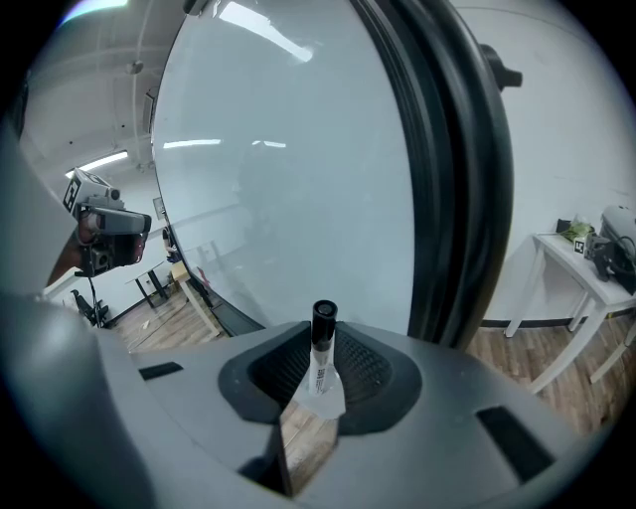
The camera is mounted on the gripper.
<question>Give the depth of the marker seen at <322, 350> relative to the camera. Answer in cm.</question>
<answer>10.6 cm</answer>
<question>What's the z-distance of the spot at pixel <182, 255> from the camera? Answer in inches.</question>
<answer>30.5 in</answer>
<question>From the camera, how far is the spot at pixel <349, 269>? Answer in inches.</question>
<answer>4.1 in</answer>
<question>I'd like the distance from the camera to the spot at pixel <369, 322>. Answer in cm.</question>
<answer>11.4 cm</answer>
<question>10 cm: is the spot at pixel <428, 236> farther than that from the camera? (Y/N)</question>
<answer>N</answer>
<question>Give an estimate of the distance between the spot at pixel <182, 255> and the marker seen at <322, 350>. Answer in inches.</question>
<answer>44.3 in</answer>
